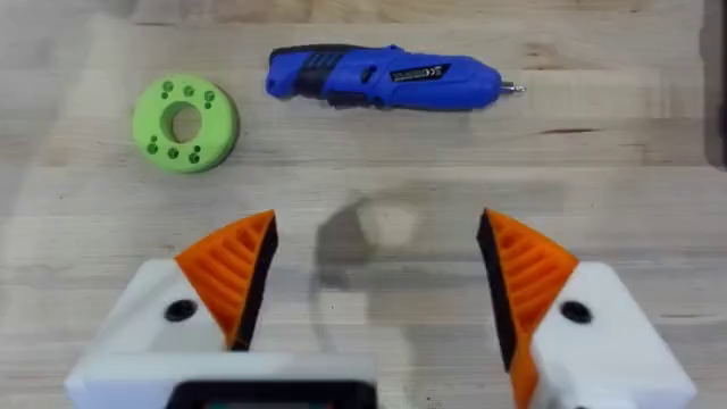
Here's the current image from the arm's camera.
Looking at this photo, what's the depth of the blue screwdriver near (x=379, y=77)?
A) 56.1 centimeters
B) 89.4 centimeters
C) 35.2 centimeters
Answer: C) 35.2 centimeters
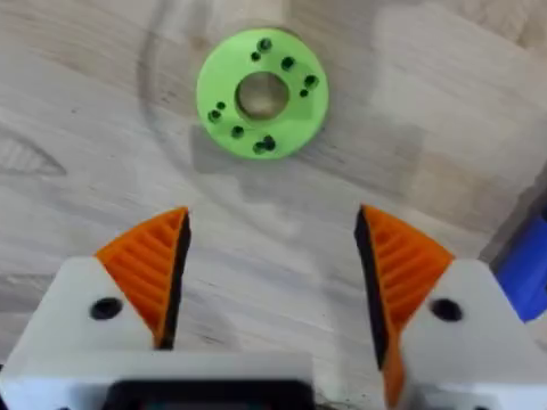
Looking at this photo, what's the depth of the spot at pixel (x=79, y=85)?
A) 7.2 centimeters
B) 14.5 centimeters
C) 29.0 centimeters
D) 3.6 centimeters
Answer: C) 29.0 centimeters
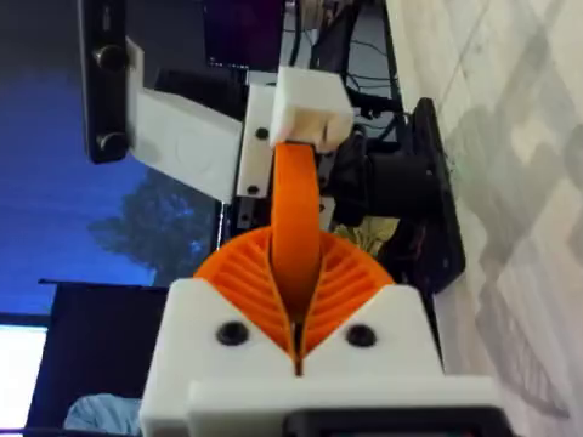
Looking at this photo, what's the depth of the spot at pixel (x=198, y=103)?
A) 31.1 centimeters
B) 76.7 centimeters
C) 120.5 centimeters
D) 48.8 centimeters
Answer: A) 31.1 centimeters
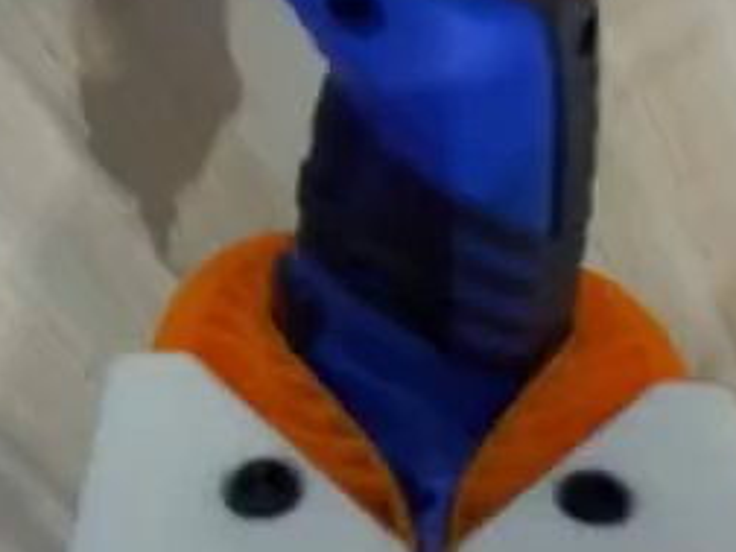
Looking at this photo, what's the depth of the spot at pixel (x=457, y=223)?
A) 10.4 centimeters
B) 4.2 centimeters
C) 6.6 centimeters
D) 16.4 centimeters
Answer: D) 16.4 centimeters
